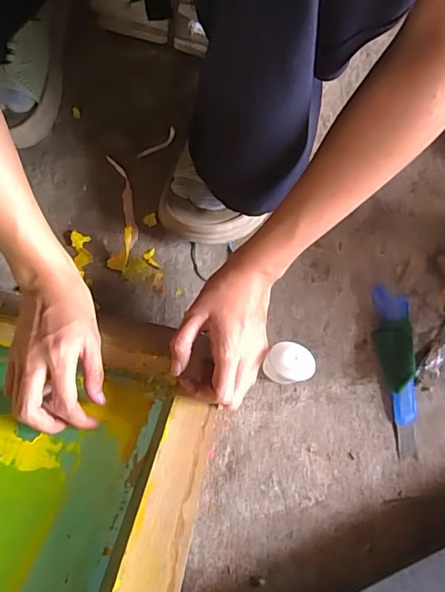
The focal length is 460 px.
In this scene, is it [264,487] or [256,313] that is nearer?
[256,313]

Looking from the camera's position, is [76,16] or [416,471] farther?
[76,16]

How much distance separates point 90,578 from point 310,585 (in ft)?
0.746

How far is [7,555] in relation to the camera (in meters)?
0.293

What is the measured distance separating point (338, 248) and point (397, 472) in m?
0.228

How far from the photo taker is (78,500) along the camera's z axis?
329 mm

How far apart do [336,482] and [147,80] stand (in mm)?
469

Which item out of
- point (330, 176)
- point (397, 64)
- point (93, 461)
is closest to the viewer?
point (397, 64)

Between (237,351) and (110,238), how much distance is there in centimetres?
21.2

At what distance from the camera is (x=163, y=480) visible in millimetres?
311

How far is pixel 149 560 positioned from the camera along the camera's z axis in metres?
0.269

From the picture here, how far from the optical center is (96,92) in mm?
522

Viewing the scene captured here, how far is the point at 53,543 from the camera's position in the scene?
0.304m

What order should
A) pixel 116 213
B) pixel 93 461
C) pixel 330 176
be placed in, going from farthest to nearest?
pixel 116 213 → pixel 93 461 → pixel 330 176

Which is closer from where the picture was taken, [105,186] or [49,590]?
[49,590]

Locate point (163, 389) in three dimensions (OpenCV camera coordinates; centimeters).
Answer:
(-5.4, 8.6, 42.7)

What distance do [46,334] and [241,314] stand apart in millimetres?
152

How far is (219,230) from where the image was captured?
0.458m

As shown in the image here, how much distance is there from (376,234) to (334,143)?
201 mm

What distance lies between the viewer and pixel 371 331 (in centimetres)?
46.6

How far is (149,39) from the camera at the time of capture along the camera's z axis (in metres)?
0.526

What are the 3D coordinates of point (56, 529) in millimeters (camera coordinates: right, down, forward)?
(-112, 157, 310)

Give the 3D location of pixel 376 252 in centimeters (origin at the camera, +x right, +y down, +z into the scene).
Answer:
(16.2, -4.6, 48.5)
